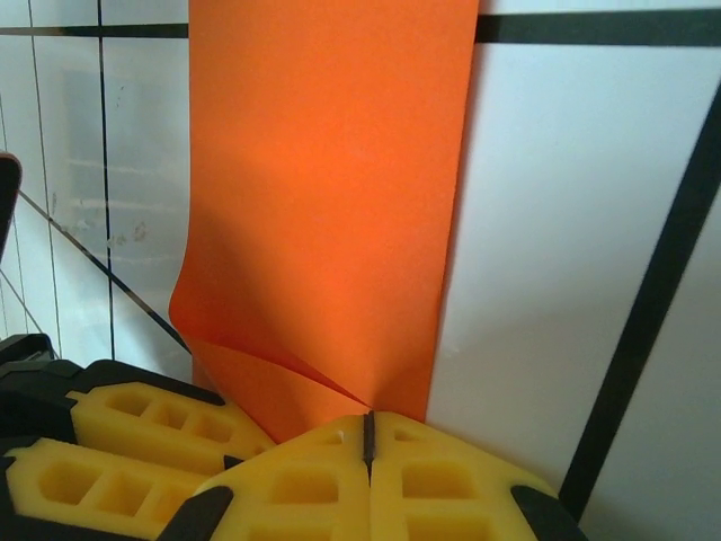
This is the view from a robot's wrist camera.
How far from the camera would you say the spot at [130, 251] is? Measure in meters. 0.181 meters, roughly.
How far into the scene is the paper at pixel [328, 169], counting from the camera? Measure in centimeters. Looks like 9.5 centimeters.
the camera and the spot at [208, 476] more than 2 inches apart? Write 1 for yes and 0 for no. 1
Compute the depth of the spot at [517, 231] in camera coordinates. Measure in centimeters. Around 6.9 centimeters.
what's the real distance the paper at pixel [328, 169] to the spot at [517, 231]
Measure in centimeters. Close to 4.4 centimeters.
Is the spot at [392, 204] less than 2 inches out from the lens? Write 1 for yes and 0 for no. 0
